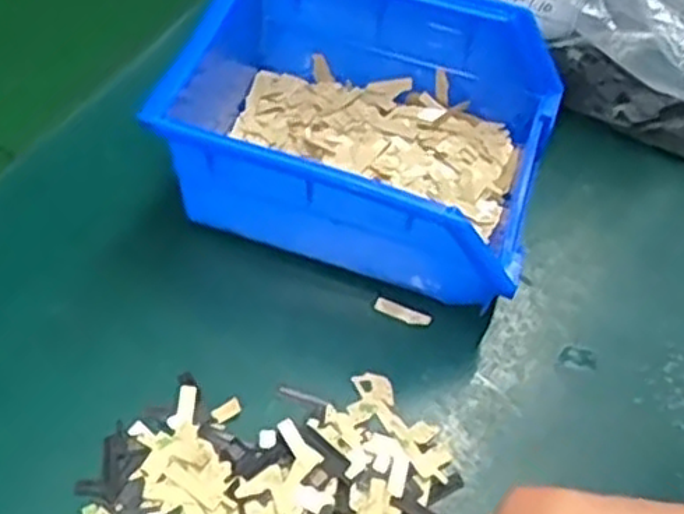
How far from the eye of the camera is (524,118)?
0.367 meters

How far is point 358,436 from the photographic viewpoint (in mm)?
305

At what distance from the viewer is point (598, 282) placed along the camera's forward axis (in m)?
0.354

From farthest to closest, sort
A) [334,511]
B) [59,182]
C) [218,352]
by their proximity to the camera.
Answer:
1. [59,182]
2. [218,352]
3. [334,511]

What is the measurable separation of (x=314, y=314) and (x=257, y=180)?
0.062 m

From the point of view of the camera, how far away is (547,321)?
0.341 metres

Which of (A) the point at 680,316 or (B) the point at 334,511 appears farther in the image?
(A) the point at 680,316

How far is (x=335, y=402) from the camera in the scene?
0.313 metres

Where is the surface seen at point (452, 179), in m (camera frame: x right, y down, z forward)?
(0.046, -0.032, 0.354)

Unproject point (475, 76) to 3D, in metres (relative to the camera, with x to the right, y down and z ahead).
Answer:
(0.056, -0.076, 0.357)

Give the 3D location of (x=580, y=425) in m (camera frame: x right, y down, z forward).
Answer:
(0.087, 0.061, 0.319)

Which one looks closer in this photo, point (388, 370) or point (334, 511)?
point (334, 511)

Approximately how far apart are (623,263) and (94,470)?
0.224 metres

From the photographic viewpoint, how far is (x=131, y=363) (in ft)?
1.041

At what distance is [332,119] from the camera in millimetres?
367

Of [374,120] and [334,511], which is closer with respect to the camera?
[334,511]

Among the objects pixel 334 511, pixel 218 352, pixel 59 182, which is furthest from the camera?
pixel 59 182

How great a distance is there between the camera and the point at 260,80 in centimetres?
38.7

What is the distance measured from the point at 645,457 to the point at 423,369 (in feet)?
0.277

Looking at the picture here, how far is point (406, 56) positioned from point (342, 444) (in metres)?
0.164

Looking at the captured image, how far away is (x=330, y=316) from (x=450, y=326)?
0.153 feet

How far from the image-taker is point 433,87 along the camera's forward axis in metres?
0.365

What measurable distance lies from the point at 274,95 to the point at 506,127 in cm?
10.4
